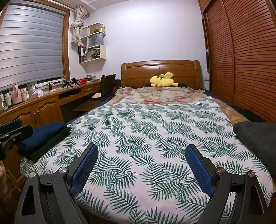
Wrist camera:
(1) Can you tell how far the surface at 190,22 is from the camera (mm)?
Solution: about 1696mm
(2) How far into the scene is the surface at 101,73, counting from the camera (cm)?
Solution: about 226.6cm
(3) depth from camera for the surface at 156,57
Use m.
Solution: about 2.033m
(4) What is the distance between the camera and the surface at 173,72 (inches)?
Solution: about 78.5in
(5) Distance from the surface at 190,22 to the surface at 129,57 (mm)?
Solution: about 1436mm
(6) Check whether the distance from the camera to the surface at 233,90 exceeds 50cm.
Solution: yes
